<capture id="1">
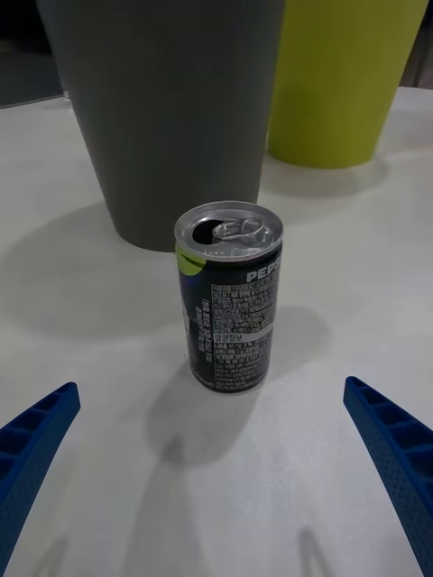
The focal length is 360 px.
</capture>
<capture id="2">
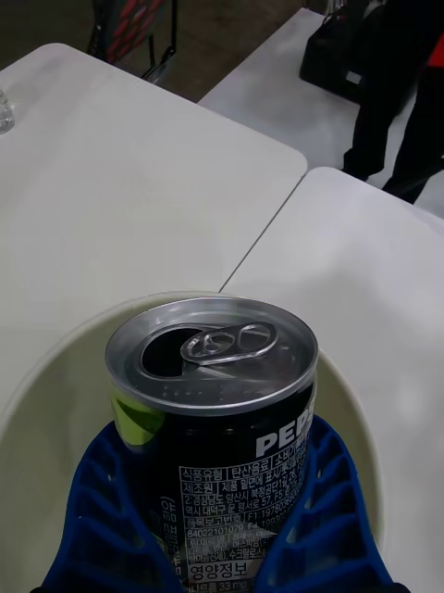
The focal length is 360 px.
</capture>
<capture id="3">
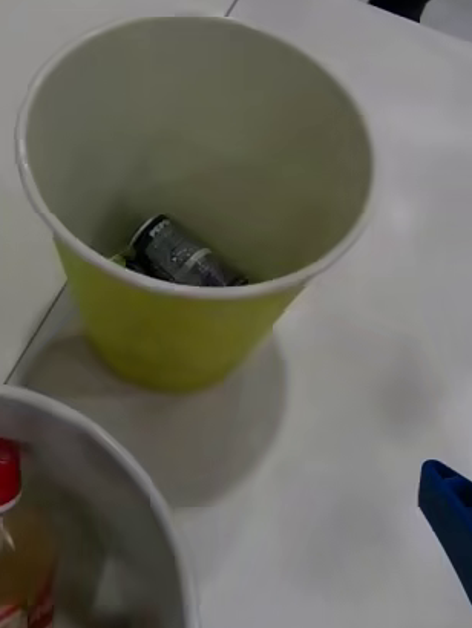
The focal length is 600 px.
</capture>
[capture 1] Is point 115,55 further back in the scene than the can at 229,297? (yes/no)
Yes.
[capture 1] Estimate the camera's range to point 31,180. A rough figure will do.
482 mm.
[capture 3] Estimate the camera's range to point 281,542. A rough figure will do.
470 mm.
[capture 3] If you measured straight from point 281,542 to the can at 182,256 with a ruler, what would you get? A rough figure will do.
239 mm.
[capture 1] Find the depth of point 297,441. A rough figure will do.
197 mm.
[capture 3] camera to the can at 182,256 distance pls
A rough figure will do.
492 mm.
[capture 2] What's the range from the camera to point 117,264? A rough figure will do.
503 mm.
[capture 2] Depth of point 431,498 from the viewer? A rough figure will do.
388 mm.
